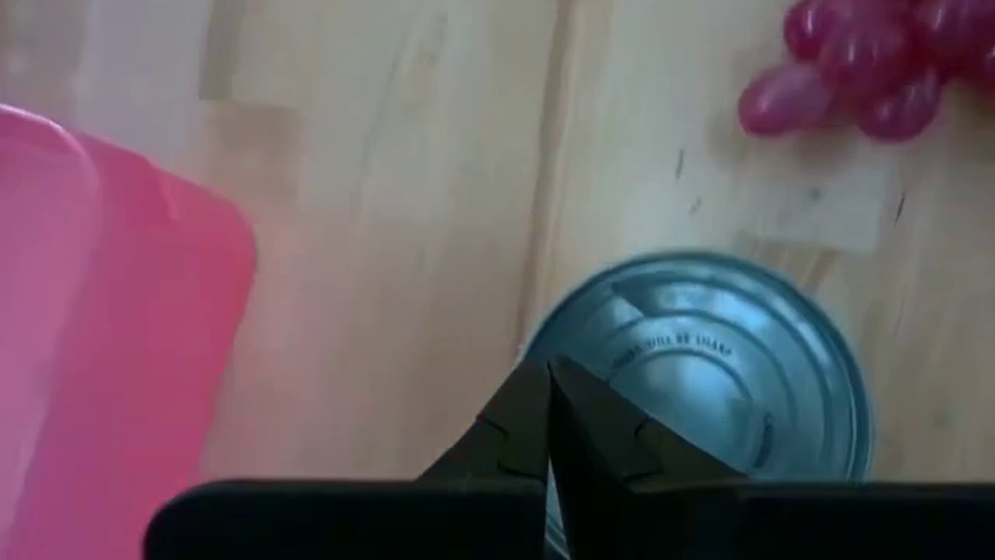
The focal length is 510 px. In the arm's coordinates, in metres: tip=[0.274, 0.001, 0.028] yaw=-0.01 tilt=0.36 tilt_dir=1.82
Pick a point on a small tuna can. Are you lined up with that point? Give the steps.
Small tuna can: at (706, 339)
Spot straight below the gripper: (549, 345)
Gap right in the image ≈ 0.038 m
Gap up in the image ≈ 0.005 m
Image right, in the arm's axes = (cos(yaw), sin(yaw)) = (cos(-0.01), sin(-0.01)) = (1.000, -0.010)
Image up, in the arm's axes = (-sin(yaw), cos(yaw)) = (0.010, 1.000)
Move = gap right × image right + gap up × image up = 0.038 × (1.000, -0.010) + 0.005 × (0.010, 1.000) = (0.038, 0.005) m
Target = tip + move = (0.274, 0.001) + (0.038, 0.005) = (0.312, 0.006) m
Length of the move = √(0.038² + 0.005²) = 0.038 m
Lined up (within 0.02 m)? 0.038 ≥ 0.02, so no
